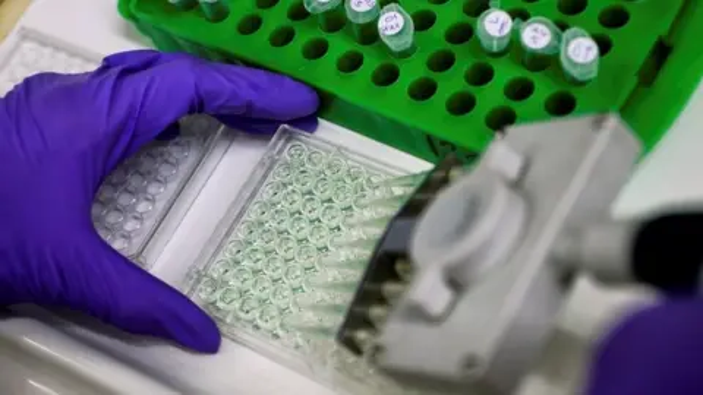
- the sample tube at (579, 56) distance to camera: 0.52 m
- the spot at pixel (217, 246) depth: 0.56 m
- the spot at pixel (504, 299) camera depth: 0.40 m
